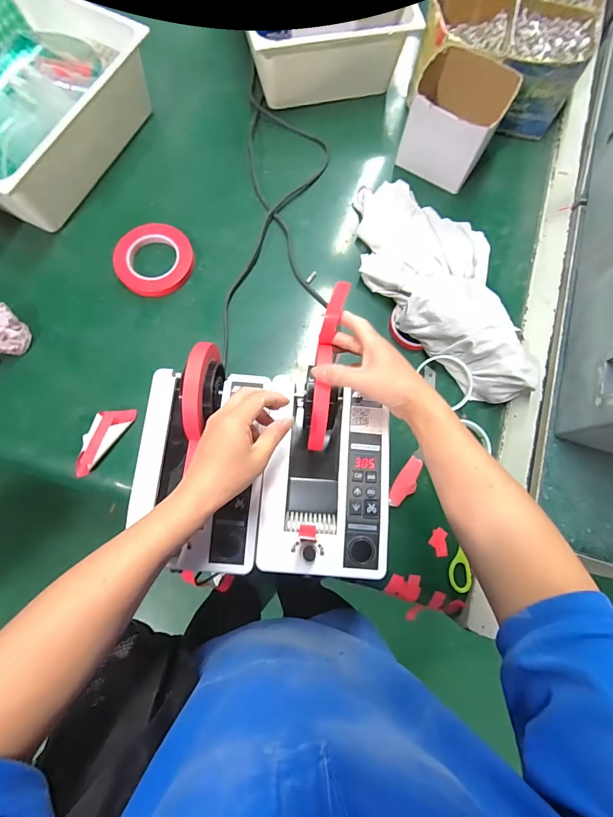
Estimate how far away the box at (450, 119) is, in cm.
61.2
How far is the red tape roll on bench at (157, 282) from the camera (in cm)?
60.0
